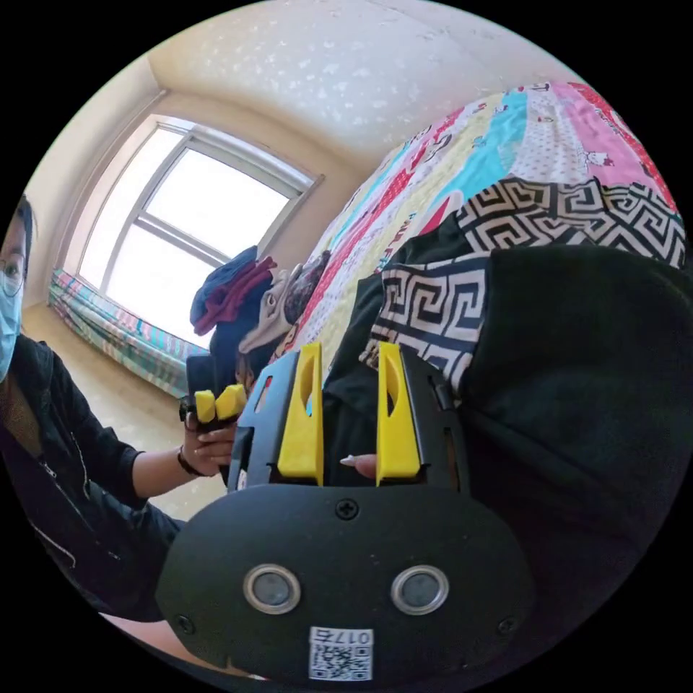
Prompt: Depth check: is the point at (333, 201) in front of the point at (248, 375) from the camera's point of view? Answer in JSON.
Response: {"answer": false}

Prompt: Depth check: is the point at (424, 242) in front of the point at (258, 292) from the camera's point of view? Answer in JSON.
Response: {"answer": true}

Prompt: Depth check: is the point at (406, 467) in front of the point at (348, 266) from the camera's point of view? Answer in JSON.
Response: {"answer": true}

